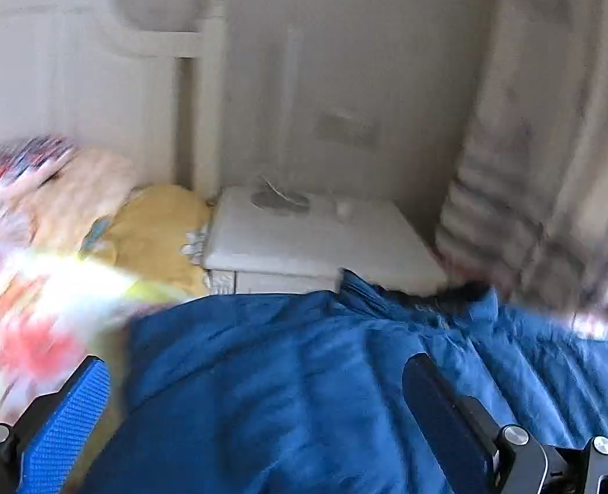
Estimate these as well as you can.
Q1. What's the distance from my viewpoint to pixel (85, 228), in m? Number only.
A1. 0.626

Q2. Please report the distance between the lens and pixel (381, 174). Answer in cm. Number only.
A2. 104.7

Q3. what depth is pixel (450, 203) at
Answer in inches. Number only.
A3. 33.8

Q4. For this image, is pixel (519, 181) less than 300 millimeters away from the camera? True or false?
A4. false

